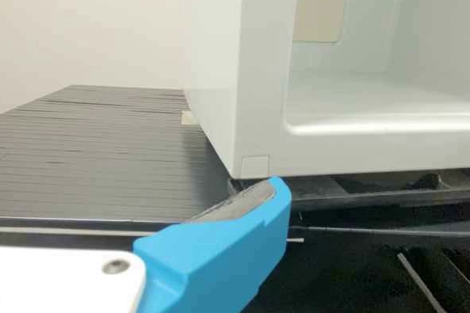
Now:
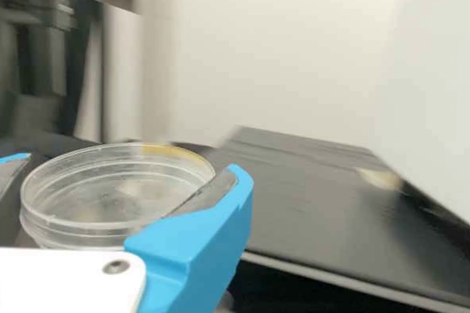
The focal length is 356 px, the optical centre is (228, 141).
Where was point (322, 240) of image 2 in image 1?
[58, 191]
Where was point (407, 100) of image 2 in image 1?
[187, 23]
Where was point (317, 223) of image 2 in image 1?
[71, 173]
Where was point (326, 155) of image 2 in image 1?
[157, 103]
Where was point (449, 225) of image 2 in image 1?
hidden
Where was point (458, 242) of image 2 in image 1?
hidden
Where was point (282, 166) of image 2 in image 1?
[86, 119]
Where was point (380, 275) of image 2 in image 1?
[99, 218]
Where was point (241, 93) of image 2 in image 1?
[85, 50]
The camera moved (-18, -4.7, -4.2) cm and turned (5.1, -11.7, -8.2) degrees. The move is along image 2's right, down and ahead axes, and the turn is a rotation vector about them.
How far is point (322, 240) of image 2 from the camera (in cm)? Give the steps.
Match in image 1: (58, 191)
Lens distortion: small
With the camera's turn undone = (58, 191) rotated by (-5.1, 11.7, 8.2) degrees = (132, 200)
Shift in x = 132 - 322 = -190 px
Pixels from centre = 132 - 228 = -96 px
Depth = (focal length · move right - pixels from centre · move ahead) / shift = (356 · (-18) - (-96) · (-4.2)) / (-190) = (-6408 - 403.2) / (-190) = -6811.2 / (-190) = 35.8 cm
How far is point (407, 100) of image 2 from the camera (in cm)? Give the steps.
Match in image 1: (187, 23)
Lens distortion: small
With the camera's turn undone = (187, 23) rotated by (-5.1, 11.7, 8.2) degrees = (275, 58)
Shift in x = 275 - 407 = -132 px
Pixels from centre = 275 - 228 = 47 px
Depth = (focal length · move right - pixels from centre · move ahead) / shift = (356 · (-18) - 47 · (-4.2)) / (-132) = (-6408 - (-197.4)) / (-132) = -6210.6 / (-132) = 47.1 cm
